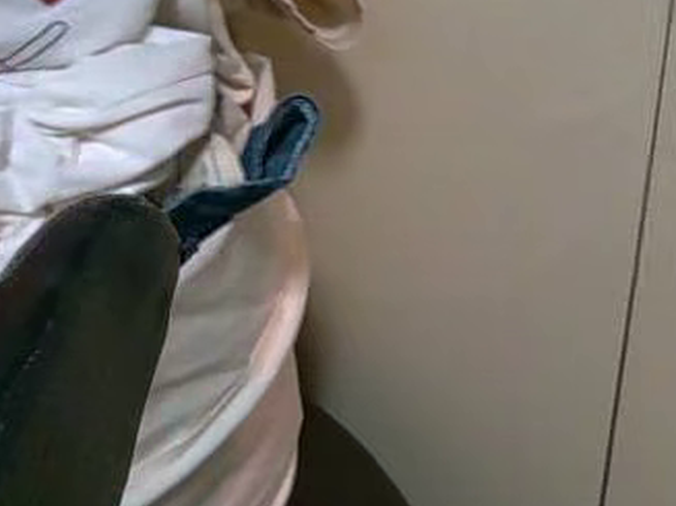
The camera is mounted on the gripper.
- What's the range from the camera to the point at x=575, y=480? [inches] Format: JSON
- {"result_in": 22.1}
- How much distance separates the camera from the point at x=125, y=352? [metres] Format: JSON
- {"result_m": 0.089}
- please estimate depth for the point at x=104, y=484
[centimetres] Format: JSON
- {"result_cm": 8.3}
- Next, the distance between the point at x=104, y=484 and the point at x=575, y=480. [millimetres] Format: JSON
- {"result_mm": 526}
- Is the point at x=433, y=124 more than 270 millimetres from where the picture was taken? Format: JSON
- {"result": true}
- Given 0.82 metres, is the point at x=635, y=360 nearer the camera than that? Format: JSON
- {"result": true}
